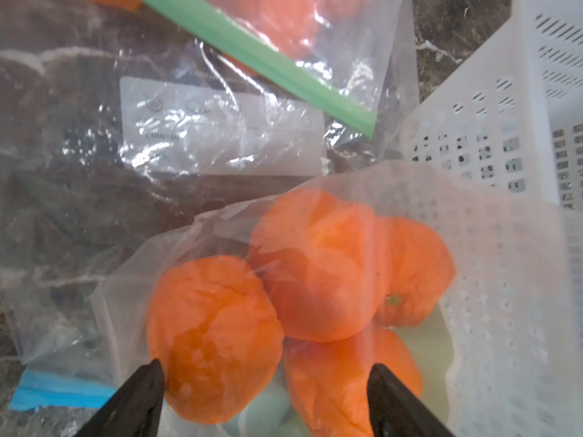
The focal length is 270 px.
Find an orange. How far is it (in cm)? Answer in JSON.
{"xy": [214, 332], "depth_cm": 10.3}
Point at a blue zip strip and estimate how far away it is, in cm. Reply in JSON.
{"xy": [43, 389], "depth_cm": 12.3}
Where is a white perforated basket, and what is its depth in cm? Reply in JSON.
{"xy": [536, 119], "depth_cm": 12.6}
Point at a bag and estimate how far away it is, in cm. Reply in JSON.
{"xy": [547, 263], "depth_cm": 12.9}
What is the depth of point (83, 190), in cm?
14.3
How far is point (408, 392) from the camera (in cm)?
7.9
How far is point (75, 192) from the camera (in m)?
0.142
